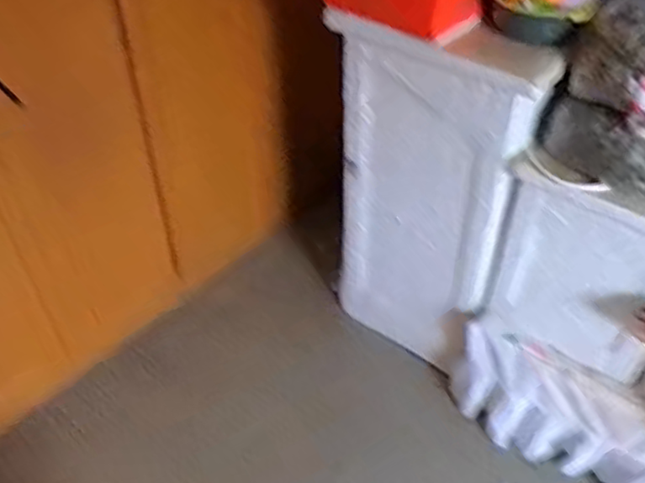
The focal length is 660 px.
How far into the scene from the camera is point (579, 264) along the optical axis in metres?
1.321

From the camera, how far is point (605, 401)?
4.671 feet

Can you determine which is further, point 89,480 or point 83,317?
point 89,480

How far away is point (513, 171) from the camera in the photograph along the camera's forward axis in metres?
1.299

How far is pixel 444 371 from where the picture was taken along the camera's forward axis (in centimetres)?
167.0

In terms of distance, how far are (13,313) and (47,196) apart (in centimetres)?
30.6

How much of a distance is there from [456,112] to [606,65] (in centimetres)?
26.6

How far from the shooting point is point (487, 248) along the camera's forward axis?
1.441 m

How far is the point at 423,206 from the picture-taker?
4.957 feet

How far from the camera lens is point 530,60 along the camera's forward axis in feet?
4.020

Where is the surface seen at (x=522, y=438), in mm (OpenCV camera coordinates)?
(477, 471, 1574)

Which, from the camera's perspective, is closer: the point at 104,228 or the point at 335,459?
the point at 104,228

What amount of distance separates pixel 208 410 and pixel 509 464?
79.6 centimetres

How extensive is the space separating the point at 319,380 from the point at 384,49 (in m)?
0.882

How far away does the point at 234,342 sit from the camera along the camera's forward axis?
188.7 centimetres

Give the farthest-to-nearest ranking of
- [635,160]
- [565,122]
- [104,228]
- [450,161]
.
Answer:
[104,228] → [450,161] → [565,122] → [635,160]

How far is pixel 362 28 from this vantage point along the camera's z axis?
1297 mm

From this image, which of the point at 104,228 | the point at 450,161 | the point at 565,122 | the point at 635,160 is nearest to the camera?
the point at 635,160

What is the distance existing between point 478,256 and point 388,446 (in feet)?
1.886

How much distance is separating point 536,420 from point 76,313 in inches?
43.86

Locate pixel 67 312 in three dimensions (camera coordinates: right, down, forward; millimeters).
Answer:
(-602, 167, 1535)

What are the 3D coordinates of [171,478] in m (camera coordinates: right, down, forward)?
(-0.409, 0.642, 1.748)

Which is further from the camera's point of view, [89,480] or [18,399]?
[89,480]
